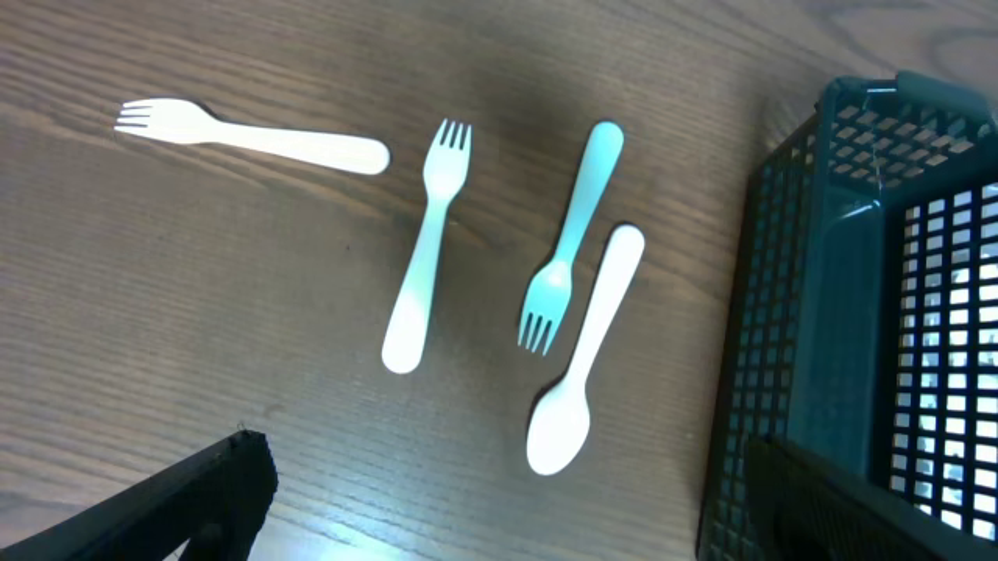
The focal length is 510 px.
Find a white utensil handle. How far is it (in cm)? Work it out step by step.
Position in the image: (354, 155)
Edges: (217, 131), (389, 160)
Span in pixels = √((389 - 217)² + (160 - 131)²) = 174 px
Physical span ≈ 10.4 cm
Depth = focal length · physical span / span in pixels = 510 · 10.4 / 174 = 30.5 cm
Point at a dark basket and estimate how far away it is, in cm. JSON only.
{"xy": [861, 360], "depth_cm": 32.7}
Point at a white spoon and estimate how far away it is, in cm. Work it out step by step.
Position in the image: (559, 421)
Edges: (545, 474), (619, 226)
Span in pixels = √((619 - 545)² + (474 - 226)²) = 259 px
Physical span ≈ 15.7 cm
Depth = focal length · physical span / span in pixels = 510 · 15.7 / 259 = 30.9 cm
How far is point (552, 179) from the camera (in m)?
0.327
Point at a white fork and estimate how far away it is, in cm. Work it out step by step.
Position in the image: (175, 122)
Edges: (122, 112), (389, 156)
Span in pixels = √((389 - 122)² + (156 - 112)²) = 271 px
Physical span ≈ 16.0 cm
Depth = focal length · physical span / span in pixels = 510 · 16.0 / 271 = 30.1 cm
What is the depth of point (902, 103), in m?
0.269
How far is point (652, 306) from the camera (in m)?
0.320
